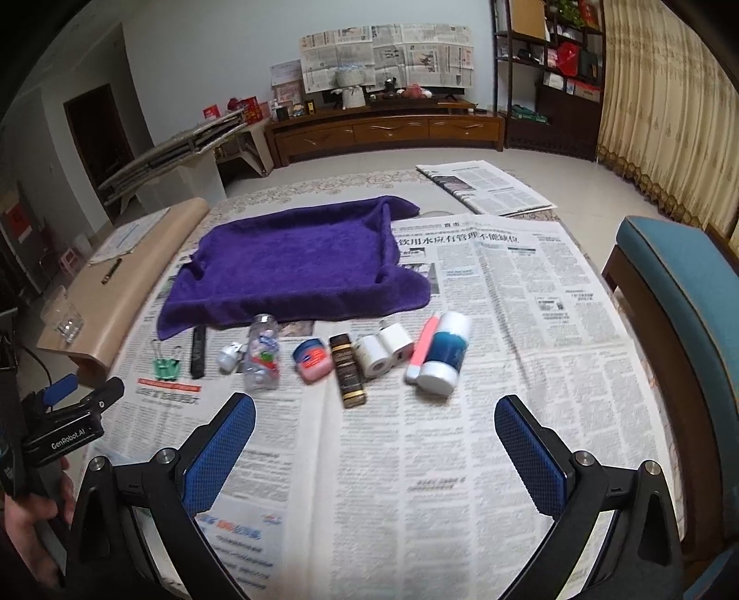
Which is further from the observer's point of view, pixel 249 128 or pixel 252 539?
pixel 249 128

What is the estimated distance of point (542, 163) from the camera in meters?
1.682

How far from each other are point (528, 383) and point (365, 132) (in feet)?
6.935

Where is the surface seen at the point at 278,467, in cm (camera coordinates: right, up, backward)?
(-8.8, -13.8, -22.2)

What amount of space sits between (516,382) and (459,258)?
191 millimetres

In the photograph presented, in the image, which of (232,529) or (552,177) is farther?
(552,177)

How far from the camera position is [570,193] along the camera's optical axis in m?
1.377

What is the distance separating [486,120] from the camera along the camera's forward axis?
5.444 ft

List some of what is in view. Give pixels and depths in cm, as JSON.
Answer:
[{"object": "newspaper-covered worktop", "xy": [531, 323], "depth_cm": 28.9}, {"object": "purple towel", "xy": [296, 263], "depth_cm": 39.9}]

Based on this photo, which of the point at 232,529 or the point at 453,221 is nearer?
the point at 232,529

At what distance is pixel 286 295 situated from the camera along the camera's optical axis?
311 millimetres

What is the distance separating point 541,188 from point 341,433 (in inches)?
70.85

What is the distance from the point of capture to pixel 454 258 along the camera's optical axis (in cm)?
37.5

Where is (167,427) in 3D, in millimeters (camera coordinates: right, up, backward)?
(-243, -131, -249)

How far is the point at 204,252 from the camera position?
0.426m

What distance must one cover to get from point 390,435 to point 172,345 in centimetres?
32.3

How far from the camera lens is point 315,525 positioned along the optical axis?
18.6 centimetres

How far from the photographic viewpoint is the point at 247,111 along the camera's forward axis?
164.1 cm
